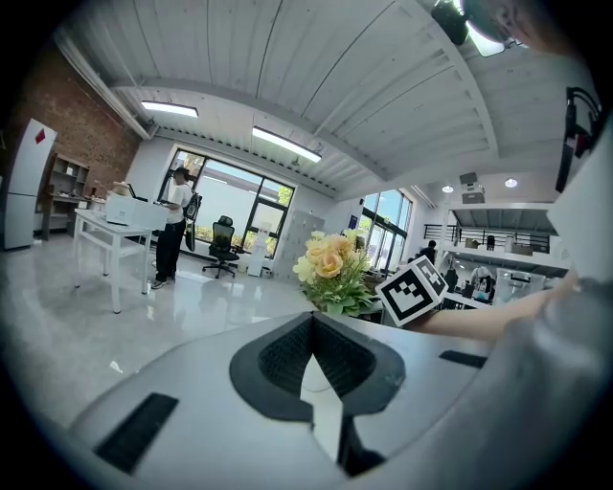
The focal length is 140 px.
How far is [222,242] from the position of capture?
2818mm

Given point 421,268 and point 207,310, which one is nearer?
point 421,268

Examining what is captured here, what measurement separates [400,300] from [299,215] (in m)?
3.406

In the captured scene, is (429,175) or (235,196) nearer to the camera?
(429,175)

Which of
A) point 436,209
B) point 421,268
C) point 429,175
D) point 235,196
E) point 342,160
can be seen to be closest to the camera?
point 421,268

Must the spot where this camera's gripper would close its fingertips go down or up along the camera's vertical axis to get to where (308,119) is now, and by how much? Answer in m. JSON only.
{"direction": "up", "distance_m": 1.908}

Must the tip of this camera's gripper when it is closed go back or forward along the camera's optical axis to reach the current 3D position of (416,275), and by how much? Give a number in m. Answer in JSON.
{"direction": "forward", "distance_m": 0.050}

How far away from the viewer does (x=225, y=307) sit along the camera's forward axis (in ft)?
5.444

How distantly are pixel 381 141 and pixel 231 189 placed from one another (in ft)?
11.720

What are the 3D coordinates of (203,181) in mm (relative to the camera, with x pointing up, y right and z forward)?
(1610, -2781, 3136)

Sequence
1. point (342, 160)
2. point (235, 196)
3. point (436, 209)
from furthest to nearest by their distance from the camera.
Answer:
point (436, 209) → point (235, 196) → point (342, 160)

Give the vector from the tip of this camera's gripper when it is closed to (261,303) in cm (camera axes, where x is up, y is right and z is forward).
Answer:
(-91.5, -76.8, 199.7)

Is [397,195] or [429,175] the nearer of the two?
[429,175]

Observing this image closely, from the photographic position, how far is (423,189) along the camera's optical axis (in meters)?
5.035

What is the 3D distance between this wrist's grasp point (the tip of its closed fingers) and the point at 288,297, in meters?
2.770

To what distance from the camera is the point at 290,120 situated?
1.695 meters

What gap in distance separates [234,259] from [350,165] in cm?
301.8

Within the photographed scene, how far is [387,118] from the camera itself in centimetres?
134.8

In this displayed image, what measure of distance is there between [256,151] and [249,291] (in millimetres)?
3192

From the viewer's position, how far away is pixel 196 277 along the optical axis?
212.4cm

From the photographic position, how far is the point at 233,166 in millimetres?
3371

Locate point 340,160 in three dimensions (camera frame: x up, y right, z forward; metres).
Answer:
(1.654, 0.623, 2.641)

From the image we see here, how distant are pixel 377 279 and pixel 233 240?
3.990 m

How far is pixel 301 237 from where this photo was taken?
11.654 feet

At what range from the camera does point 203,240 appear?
3282 mm

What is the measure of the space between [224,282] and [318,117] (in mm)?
3110

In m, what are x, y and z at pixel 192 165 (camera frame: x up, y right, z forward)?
(2.047, -3.069, 2.931)
